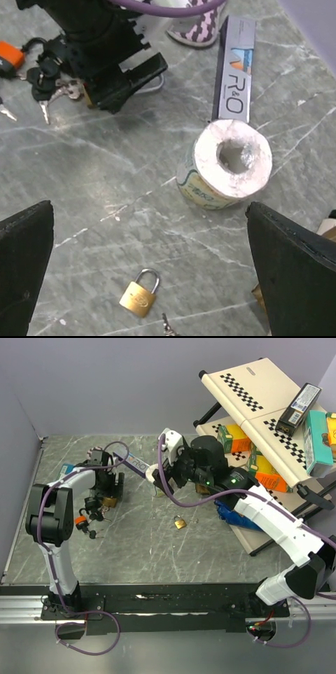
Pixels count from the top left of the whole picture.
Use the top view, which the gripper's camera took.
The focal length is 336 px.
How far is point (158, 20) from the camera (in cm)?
37.7
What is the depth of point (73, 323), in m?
0.408
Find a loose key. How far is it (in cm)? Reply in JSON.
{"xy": [170, 331], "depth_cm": 42.4}
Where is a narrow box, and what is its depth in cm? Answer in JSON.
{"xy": [236, 68], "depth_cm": 50.5}
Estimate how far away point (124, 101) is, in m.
0.453
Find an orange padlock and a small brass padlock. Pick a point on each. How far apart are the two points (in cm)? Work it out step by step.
Orange padlock: at (3, 55), depth ≈ 46.6 cm
Small brass padlock: at (139, 293), depth ≈ 42.1 cm
Offset across the image ≈ 37.0 cm
Depth offset = 46.6 − 42.1 = 4.5 cm
Distance = √(offset across the image² + depth offset²) = √(37.0² + 4.5²) = 37.3 cm
